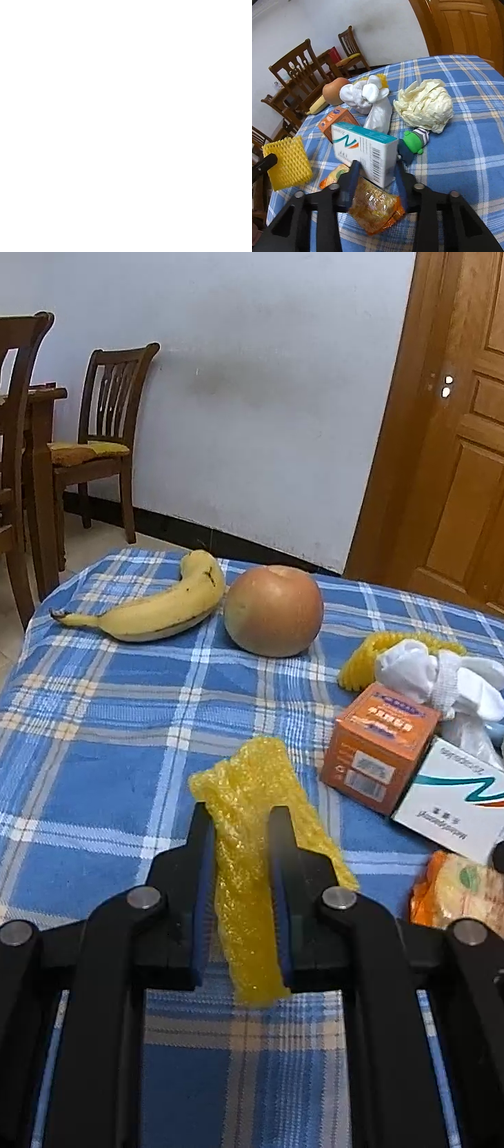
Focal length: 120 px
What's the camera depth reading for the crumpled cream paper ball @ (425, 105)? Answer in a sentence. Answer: The image puts the crumpled cream paper ball @ (425, 105) at a depth of 11.0 cm.
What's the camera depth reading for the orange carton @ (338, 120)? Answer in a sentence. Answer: The image puts the orange carton @ (338, 120) at a depth of 15.4 cm.
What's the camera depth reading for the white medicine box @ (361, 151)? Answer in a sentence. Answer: The image puts the white medicine box @ (361, 151) at a depth of 10.9 cm.
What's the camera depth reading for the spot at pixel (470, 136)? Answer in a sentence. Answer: The image puts the spot at pixel (470, 136) at a depth of 10.7 cm.
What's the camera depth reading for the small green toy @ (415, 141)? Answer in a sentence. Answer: The image puts the small green toy @ (415, 141) at a depth of 11.7 cm.
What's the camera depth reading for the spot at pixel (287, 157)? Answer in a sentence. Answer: The image puts the spot at pixel (287, 157) at a depth of 14.4 cm.
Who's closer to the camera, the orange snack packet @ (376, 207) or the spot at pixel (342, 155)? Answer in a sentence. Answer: Looking at the orange snack packet @ (376, 207) and the spot at pixel (342, 155), the camera sits closer to the orange snack packet @ (376, 207).
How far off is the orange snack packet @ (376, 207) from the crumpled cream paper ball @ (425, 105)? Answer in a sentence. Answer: Measured in 3D, the distance from the crumpled cream paper ball @ (425, 105) to the orange snack packet @ (376, 207) is 10.6 cm.
